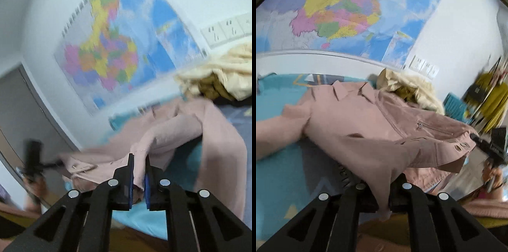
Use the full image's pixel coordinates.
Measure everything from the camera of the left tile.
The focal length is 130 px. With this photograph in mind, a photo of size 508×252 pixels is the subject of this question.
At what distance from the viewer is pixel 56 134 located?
144.3cm

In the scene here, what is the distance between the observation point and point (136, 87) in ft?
2.089

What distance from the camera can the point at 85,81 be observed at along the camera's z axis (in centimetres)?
82.0

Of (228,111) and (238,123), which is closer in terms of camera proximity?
(238,123)

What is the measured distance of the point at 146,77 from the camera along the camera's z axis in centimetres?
57.4

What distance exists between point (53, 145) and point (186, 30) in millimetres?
1638

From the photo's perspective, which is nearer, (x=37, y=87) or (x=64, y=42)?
(x=64, y=42)

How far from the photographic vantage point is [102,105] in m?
0.879

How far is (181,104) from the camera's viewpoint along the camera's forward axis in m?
0.442

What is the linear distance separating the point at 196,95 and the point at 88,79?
0.669 metres

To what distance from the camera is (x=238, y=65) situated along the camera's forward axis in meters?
0.213

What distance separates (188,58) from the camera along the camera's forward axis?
407mm

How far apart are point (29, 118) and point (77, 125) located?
26.81 inches

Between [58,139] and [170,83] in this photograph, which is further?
[58,139]

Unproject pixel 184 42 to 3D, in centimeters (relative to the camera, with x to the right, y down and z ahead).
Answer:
(21.3, -32.0, 37.7)

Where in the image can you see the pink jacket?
[178, 128]

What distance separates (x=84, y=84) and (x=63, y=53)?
0.307m

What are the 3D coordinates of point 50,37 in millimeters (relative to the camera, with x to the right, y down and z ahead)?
(-631, -708, 721)

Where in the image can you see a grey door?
(11, 120)
